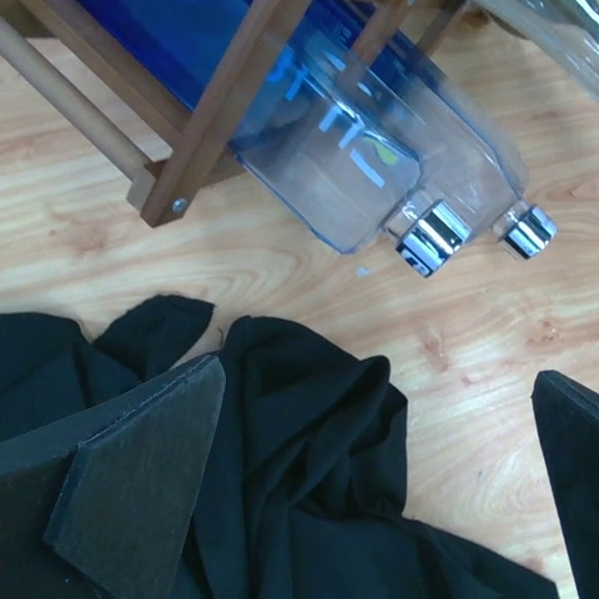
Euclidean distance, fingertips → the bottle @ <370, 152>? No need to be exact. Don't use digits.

twelve centimetres

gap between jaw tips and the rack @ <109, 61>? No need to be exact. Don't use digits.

eighteen centimetres

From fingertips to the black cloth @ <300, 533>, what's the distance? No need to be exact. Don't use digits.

twenty centimetres

